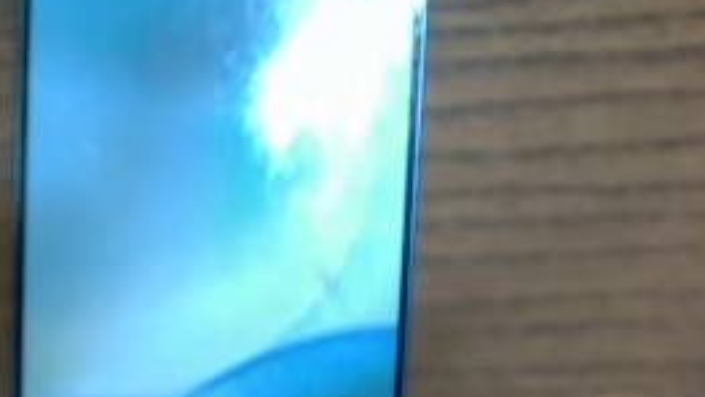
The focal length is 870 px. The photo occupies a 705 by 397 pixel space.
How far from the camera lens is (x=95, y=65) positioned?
0.15 m

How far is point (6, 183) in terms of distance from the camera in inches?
6.40

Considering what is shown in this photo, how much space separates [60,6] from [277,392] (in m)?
0.08

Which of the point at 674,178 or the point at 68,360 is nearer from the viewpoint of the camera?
the point at 68,360

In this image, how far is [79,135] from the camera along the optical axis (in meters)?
0.15

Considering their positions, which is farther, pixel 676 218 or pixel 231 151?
pixel 676 218

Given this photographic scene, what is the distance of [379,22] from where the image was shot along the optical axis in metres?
0.16

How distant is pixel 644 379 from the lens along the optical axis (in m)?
0.19

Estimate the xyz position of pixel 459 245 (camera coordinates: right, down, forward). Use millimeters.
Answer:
(22, 10, 181)

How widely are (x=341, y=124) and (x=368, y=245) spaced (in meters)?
0.02

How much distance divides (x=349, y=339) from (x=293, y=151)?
3.8cm

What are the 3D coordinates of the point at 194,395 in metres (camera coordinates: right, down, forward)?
(-0.030, 0.037, 0.163)

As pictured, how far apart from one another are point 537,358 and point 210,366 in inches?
2.76

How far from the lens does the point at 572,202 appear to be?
0.18 metres

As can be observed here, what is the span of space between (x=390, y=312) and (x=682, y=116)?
0.08m

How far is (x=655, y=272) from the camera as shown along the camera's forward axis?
0.19 meters

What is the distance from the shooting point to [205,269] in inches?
6.34

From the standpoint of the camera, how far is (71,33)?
152 millimetres

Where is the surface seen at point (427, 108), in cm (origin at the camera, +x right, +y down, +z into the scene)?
(1.5, -1.8, 17.7)

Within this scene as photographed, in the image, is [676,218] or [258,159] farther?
[676,218]

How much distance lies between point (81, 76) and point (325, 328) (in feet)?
0.21
